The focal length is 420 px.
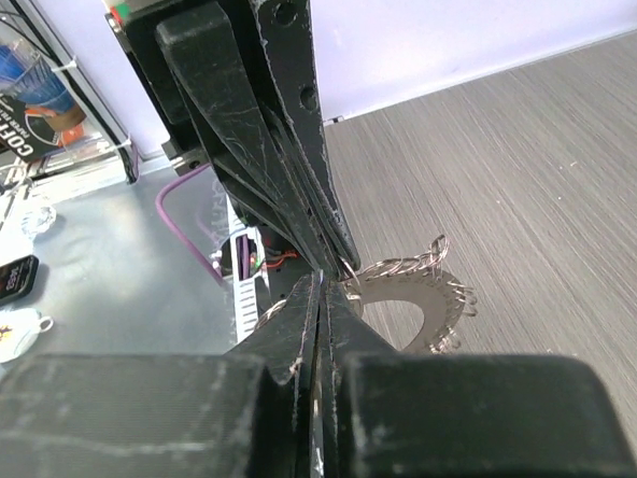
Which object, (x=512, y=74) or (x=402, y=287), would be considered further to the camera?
(x=512, y=74)

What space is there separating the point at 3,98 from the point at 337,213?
2.777ft

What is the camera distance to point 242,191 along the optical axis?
208 mm

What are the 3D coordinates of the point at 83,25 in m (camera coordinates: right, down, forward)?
(-0.334, -0.304, 0.598)

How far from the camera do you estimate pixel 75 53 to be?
0.621m

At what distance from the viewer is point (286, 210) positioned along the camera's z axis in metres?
0.173

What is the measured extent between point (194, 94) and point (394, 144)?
1.791 ft

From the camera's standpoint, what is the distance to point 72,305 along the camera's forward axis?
0.583 metres

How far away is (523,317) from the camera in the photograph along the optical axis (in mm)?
432

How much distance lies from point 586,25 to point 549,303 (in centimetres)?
62.7

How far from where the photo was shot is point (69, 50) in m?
0.612

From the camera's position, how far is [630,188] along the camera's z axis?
506 millimetres

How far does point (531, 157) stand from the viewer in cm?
57.5

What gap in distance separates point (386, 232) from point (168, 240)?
1.048ft

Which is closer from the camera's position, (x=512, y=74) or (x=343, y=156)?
(x=343, y=156)

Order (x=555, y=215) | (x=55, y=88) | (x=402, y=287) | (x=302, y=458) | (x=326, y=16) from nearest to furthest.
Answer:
(x=302, y=458) → (x=402, y=287) → (x=555, y=215) → (x=326, y=16) → (x=55, y=88)

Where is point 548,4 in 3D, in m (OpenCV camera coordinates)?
(0.402, -0.410, 0.722)
